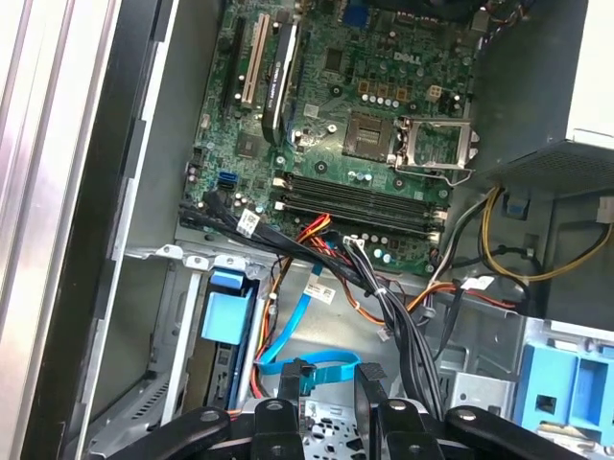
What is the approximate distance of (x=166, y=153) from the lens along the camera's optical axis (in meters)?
0.291

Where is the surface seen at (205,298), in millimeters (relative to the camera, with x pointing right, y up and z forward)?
(-56, -36, 215)

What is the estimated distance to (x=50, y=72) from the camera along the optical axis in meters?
0.373

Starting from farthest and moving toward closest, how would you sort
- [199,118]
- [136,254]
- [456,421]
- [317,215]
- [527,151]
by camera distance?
[199,118] > [317,215] > [527,151] > [136,254] > [456,421]

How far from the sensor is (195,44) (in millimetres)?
311

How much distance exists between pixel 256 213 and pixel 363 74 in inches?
6.61

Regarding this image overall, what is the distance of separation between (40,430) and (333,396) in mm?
248

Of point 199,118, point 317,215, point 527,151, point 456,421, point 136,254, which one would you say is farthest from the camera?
point 199,118

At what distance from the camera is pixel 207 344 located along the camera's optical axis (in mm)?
216

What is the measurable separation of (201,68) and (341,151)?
147 millimetres

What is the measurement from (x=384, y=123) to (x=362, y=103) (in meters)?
0.028

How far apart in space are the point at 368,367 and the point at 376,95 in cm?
28.5

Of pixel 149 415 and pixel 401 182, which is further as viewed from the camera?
pixel 401 182

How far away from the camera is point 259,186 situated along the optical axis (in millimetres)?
354

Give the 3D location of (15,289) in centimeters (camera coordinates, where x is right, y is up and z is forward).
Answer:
(-28.0, -5.4, 36.5)

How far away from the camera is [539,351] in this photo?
0.203 metres

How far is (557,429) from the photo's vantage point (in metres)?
0.208

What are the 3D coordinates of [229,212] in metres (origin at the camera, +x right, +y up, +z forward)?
(-0.058, 0.017, 0.295)

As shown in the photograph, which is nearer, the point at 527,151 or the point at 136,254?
the point at 136,254

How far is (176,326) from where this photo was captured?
1.194 feet

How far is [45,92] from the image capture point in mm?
372

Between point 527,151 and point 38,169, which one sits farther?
point 38,169

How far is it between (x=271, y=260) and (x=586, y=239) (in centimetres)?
27.3
